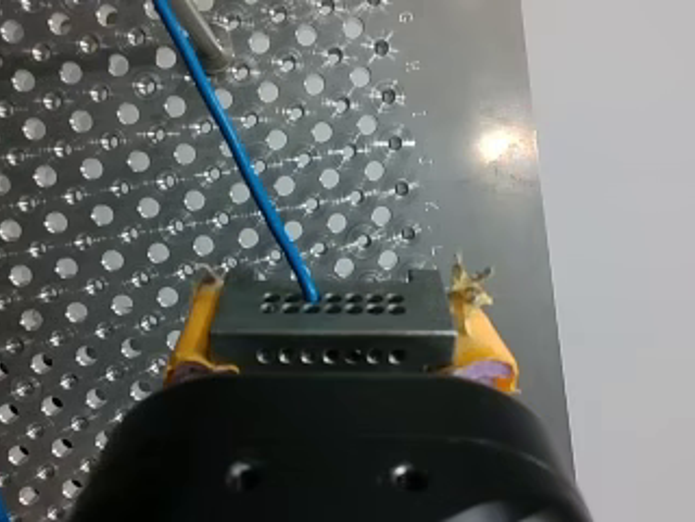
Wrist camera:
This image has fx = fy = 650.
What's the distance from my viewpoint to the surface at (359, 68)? 12.2 inches.
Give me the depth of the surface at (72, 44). 11.0 inches.
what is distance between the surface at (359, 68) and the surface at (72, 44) 5.0 inches.
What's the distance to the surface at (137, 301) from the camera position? 11.7 inches.
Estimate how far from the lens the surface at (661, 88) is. 13.4 inches.
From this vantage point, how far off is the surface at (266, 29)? 12.1 inches.
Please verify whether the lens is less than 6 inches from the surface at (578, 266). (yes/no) No.
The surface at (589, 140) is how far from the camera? 13.4 inches.
